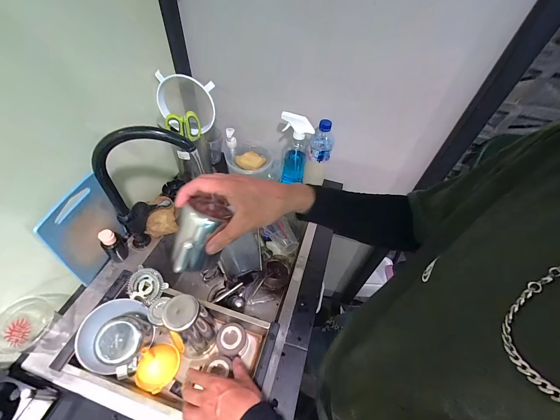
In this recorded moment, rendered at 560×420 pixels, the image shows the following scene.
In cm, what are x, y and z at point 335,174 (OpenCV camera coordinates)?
(17.8, -11.4, 81.5)

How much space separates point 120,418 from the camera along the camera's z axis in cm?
42.5

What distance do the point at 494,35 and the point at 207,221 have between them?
2.216ft

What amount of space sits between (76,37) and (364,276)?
1.322 meters

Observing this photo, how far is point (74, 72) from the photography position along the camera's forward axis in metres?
0.481

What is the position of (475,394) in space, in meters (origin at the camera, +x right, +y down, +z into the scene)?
(0.137, 0.129, 0.178)

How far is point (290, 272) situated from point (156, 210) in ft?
1.376

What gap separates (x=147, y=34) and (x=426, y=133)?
72.4 cm

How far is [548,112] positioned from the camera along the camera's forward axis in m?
1.309

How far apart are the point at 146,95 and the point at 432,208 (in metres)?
0.653

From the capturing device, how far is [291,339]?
527 millimetres

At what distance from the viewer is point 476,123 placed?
1.872 ft

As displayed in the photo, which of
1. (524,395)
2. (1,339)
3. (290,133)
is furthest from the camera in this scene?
(290,133)

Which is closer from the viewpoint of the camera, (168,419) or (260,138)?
(168,419)

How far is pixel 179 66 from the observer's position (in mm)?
623

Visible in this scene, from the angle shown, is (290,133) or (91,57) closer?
(91,57)

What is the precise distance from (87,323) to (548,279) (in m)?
0.672

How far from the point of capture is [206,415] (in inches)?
15.14

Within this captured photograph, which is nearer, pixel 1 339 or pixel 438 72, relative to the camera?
pixel 1 339

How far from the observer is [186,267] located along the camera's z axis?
1.164 feet

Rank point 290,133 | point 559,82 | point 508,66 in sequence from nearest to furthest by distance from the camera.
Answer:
point 508,66 < point 290,133 < point 559,82

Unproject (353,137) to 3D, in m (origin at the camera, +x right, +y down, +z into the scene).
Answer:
(0.203, -0.200, 0.695)

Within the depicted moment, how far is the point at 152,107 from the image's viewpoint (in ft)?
2.039
